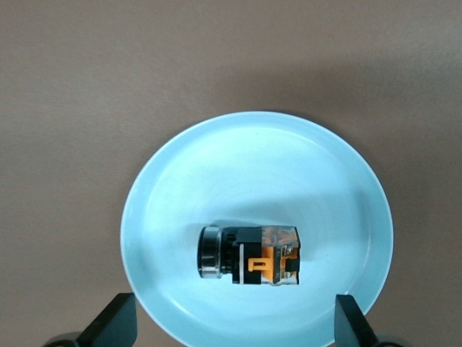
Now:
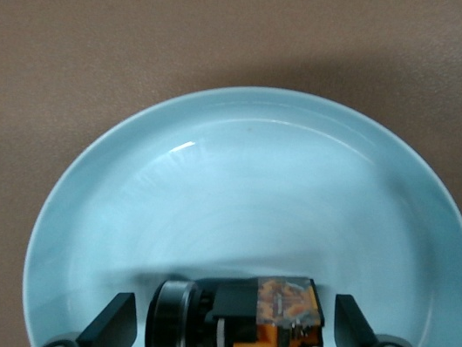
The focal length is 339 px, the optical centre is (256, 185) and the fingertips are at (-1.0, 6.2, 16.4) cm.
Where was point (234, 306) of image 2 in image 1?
[248, 237]
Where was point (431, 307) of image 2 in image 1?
[369, 245]
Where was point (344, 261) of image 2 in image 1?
[316, 215]
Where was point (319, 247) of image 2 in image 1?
[300, 206]
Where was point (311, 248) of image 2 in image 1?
[295, 207]
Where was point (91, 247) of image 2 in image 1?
[158, 207]
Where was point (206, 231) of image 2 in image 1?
[230, 196]
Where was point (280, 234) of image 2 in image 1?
[276, 199]
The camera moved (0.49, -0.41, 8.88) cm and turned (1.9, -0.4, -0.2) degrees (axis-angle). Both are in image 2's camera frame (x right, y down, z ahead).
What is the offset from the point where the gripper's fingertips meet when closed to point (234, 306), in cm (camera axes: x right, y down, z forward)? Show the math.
Same point in image 1: (248, 237)
Lens distortion: small
With the camera's turn undone = (248, 237) rotated by (-1.9, 0.4, 0.2) degrees = (250, 249)
Shift in y = 249 - 306 = -57 px
Pixels from centre = 249 - 185 = 64 px
Depth = (focal length * move down - pixels from centre * move ahead) / shift = (339 * (-0.41) - 64 * 8.88) / (-57) = (-138.99 - 568.32) / (-57) = -707.31 / (-57) = 12.4 cm
Right of the camera = (x - centre x) * depth / focal length = (234 - 256) * 12.4 / 339 = -0.8 cm
Down from the camera = (y - centre y) * depth / focal length = (306 - 185) * 12.4 / 339 = 4.4 cm
From the fingertips = (right, down, depth) - fingertips = (-0.8, 4.4, 12.4) - (-1.0, 6.2, 16.4) = (0.2, -1.8, -4.0) cm
Between the fingers? no
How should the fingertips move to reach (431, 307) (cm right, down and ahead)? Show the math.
Same point in image 1: (369, 245)
Lens distortion: small
With the camera's turn undone = (369, 245) rotated by (-1.9, 0.4, 0.2) degrees = (372, 257)
Shift in x = 372 - 431 = -59 px
Pixels from centre = 372 - 256 = 116 px
Depth = (focal length * move right - pixels from centre * move ahead) / shift = (339 * 0.49 - 116 * 8.88) / (-59) = (166.11 - 1030.08) / (-59) = -863.97 / (-59) = 14.6 cm
Right of the camera = (x - centre x) * depth / focal length = (431 - 256) * 14.6 / 339 = 7.5 cm
Down from the camera = (y - centre y) * depth / focal length = (307 - 185) * 14.6 / 339 = 5.3 cm
From the fingertips = (right, down, depth) - fingertips = (7.5, 5.3, 14.6) - (-1.0, 6.2, 16.4) = (8.5, -0.9, -1.8) cm
Between the fingers? no
